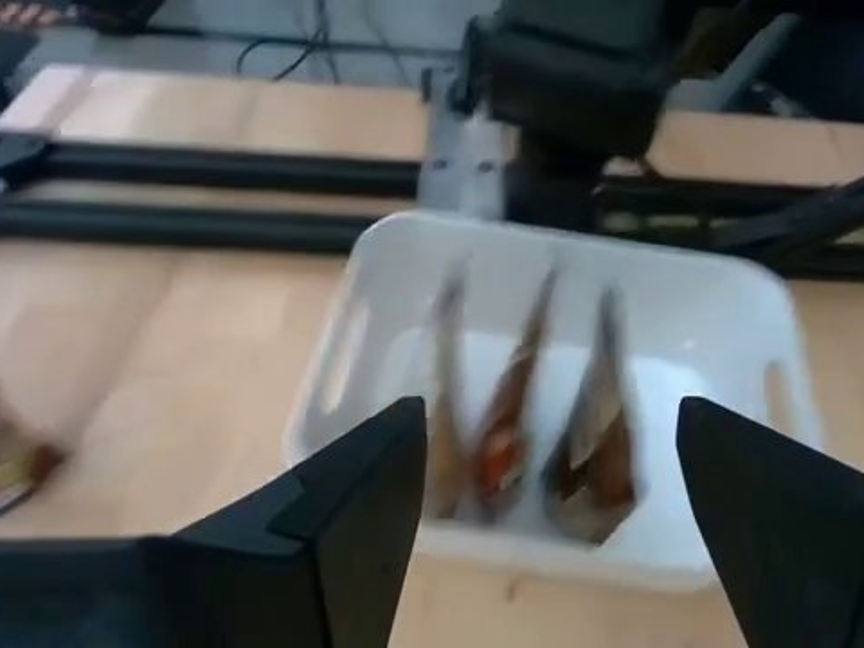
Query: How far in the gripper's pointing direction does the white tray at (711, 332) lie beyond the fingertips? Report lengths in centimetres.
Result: Roughly 18.4 centimetres ahead of the tips.
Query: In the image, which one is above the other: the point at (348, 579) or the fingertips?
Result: The fingertips appear above the point at (348, 579) in the image.
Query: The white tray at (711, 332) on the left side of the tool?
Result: No
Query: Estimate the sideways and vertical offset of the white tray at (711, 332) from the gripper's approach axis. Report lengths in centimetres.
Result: Shift 9.9 centimetres to the right and 4.7 centimetres down.
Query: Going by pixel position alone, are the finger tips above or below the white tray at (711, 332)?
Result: The finger tips appear below the white tray at (711, 332) in the picture.
